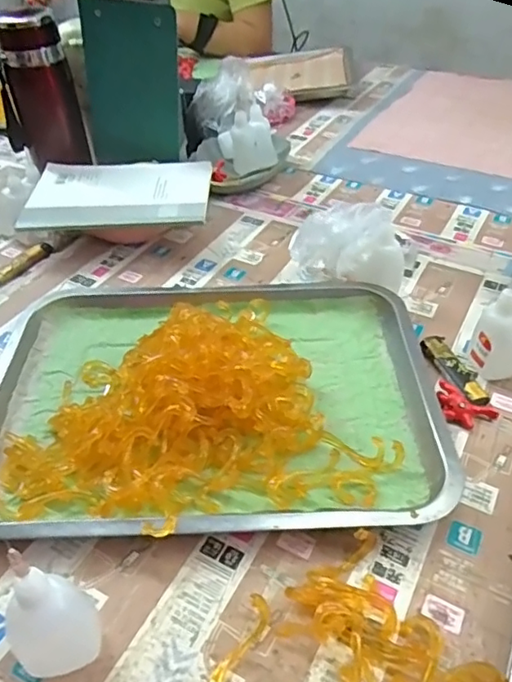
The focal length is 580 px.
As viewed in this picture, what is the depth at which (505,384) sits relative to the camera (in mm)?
478

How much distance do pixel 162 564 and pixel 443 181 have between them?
0.600 metres

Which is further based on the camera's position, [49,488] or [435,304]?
[435,304]

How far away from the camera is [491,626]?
1.093ft

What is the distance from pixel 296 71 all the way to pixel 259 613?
104.3cm

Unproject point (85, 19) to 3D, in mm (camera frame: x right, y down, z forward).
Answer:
(-191, -361, 649)

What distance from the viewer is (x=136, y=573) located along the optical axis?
36.0 centimetres

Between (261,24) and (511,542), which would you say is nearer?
(511,542)

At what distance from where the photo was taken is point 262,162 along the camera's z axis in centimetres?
77.5

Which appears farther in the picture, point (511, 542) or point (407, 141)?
point (407, 141)

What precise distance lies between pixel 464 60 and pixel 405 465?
1853 mm

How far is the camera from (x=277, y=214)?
700 mm

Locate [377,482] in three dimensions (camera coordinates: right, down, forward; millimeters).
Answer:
(85, 99, 402)

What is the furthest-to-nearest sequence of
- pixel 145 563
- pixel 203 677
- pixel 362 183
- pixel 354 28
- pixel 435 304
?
pixel 354 28 → pixel 362 183 → pixel 435 304 → pixel 145 563 → pixel 203 677

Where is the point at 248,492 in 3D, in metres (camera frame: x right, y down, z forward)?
(-0.005, 0.104, 0.399)

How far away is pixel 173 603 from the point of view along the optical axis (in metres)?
0.345

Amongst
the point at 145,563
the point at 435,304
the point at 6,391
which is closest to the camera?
the point at 145,563

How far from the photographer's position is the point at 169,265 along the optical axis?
2.058ft

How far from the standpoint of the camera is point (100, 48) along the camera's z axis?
67.2 cm

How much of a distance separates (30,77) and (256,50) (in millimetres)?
767

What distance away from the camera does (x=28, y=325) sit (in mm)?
534

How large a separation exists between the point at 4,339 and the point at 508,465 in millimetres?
437

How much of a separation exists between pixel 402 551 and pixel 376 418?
108 mm
